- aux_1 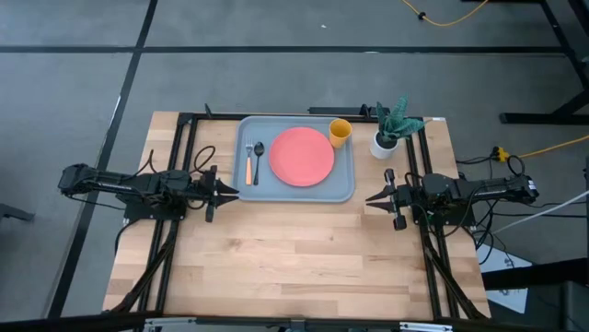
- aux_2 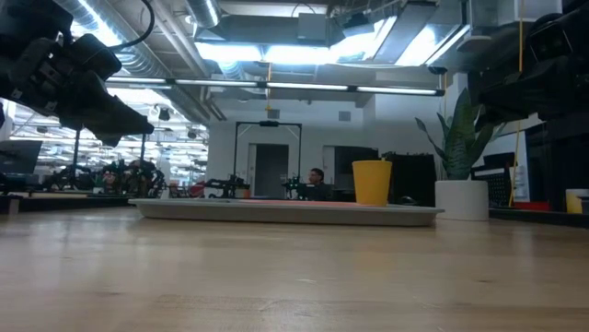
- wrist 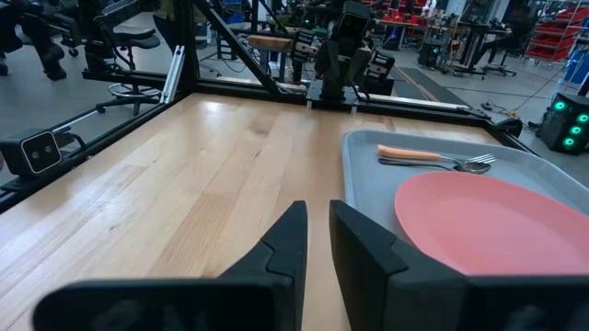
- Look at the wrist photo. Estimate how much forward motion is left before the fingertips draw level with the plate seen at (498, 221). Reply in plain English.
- The gripper's remaining advance to be level with the plate seen at (498, 221) is 22.1 centimetres.
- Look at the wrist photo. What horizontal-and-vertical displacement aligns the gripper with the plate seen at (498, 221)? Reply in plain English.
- Before approaching the plate seen at (498, 221), the arm must first move 24.0 centimetres right and 13.5 centimetres down.
